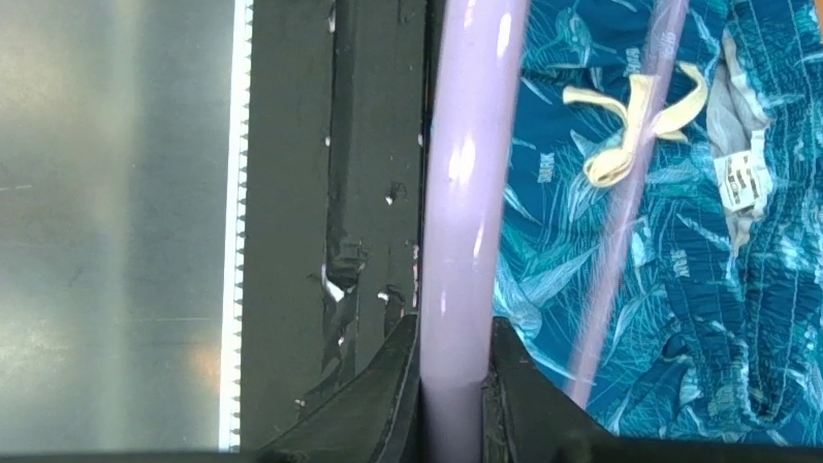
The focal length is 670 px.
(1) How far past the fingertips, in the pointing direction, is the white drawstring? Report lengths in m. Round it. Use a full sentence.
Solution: The approach depth from the fingertips to the white drawstring is about 0.19 m.
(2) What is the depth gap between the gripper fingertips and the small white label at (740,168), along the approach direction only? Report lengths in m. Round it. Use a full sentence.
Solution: Along the gripper's pointing direction, the small white label at (740,168) lies ahead of the fingertips by 0.21 m.
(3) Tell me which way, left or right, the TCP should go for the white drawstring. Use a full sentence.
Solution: With respect to the fingers, the white drawstring is located on the right.
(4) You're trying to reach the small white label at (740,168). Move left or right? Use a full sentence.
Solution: To reach the small white label at (740,168), the hand has to go right.
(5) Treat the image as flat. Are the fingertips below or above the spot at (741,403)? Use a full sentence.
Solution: The fingertips appear above the spot at (741,403) in the image.
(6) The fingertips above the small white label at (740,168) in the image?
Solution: No.
